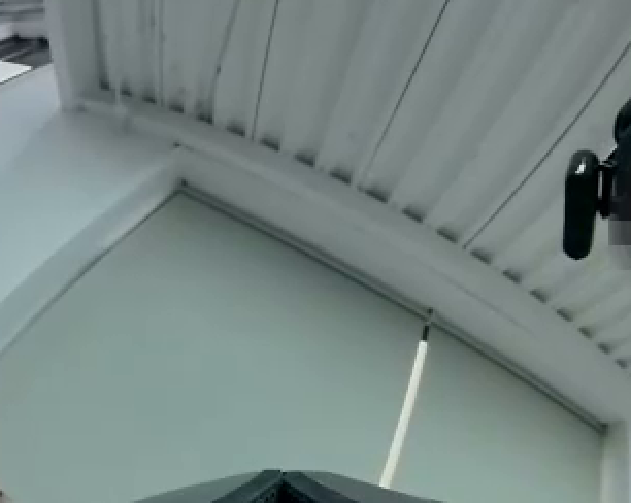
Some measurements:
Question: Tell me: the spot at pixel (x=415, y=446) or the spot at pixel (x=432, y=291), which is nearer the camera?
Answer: The spot at pixel (x=415, y=446).

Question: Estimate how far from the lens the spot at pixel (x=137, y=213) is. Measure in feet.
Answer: 5.1 feet.

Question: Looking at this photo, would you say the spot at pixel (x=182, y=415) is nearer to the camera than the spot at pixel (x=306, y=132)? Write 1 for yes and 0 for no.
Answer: 1

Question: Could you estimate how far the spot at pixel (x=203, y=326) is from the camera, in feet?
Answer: 4.2 feet.

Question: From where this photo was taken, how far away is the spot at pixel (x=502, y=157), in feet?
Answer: 4.6 feet.

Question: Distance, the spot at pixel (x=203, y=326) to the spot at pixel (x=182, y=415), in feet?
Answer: 1.3 feet.

